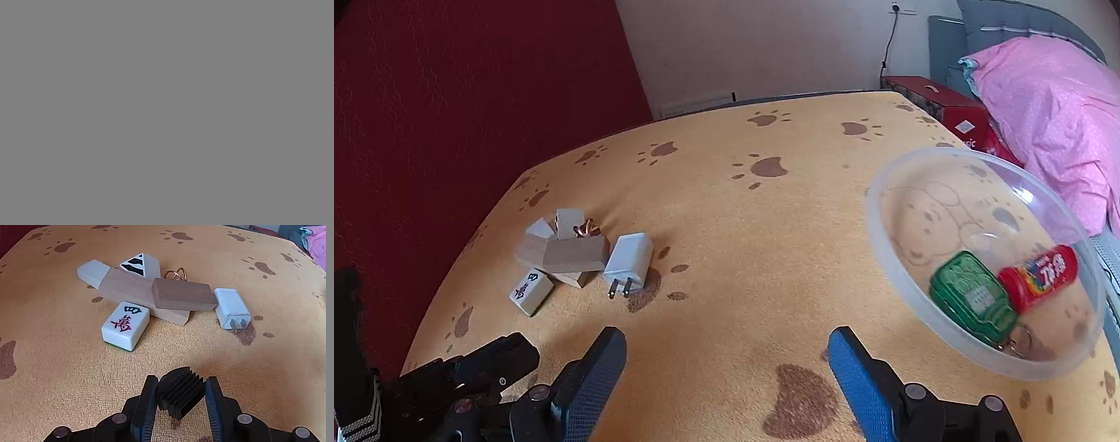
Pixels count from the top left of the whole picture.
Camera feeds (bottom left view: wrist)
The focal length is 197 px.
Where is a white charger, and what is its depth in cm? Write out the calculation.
Position in the image: (232, 308)
Opposite edges: (215, 309), (246, 307)
Size in the image = √((246 − 215)² + (309 − 307)²) = 31 px
True size ≈ 3.2 cm
Depth = focal length × true size ÷ size in the image = 197 × 3.2 ÷ 31 = 20.3 cm
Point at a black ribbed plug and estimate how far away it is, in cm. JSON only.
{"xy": [180, 392], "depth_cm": 11.0}
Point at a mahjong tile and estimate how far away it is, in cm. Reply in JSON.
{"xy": [126, 325], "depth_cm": 15.7}
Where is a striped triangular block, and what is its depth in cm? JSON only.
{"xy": [140, 264], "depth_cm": 20.4}
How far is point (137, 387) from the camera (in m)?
0.14
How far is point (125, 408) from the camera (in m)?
0.09
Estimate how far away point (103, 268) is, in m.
0.22
